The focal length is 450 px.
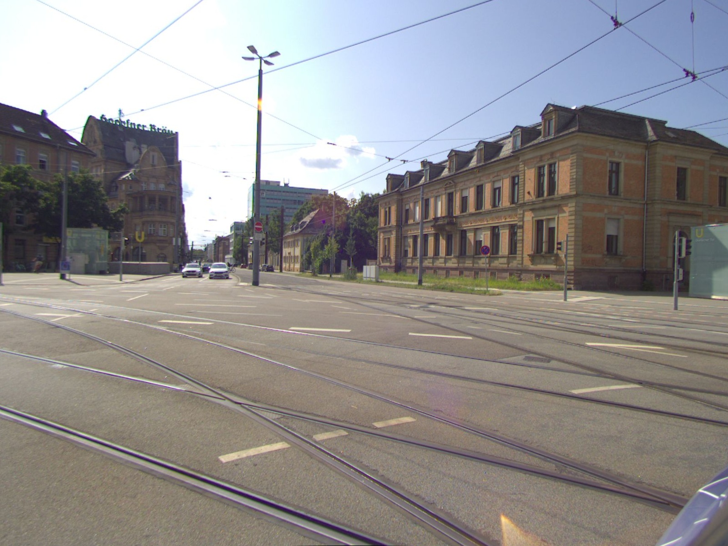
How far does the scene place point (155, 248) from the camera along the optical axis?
233ft

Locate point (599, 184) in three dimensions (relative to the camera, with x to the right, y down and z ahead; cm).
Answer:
(1695, -615, 3295)

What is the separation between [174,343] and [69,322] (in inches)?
164

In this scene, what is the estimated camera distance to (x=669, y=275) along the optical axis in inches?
1358

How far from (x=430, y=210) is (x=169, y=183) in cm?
4894

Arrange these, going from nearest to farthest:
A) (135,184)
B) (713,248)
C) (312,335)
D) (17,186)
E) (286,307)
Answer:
(312,335), (286,307), (713,248), (17,186), (135,184)

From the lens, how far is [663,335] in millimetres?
10647

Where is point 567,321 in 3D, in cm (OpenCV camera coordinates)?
(577, 133, 1305)

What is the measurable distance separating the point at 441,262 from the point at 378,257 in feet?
52.3

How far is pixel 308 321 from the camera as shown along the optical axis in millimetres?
11408

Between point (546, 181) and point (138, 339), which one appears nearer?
point (138, 339)

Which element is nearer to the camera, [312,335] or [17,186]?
[312,335]

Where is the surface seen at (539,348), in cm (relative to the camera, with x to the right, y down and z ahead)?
(327, 135, 855)

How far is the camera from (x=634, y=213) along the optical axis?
34240 mm

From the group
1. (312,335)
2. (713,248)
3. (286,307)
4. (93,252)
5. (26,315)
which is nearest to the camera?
(312,335)

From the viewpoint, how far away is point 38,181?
47.4 metres

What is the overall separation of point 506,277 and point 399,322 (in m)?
30.8

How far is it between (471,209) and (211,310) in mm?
36328

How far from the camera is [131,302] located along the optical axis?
15.5 meters

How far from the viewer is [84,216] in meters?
51.5

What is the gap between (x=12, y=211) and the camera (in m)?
52.8

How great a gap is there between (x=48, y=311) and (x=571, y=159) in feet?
107

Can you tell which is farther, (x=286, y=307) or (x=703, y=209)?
(x=703, y=209)
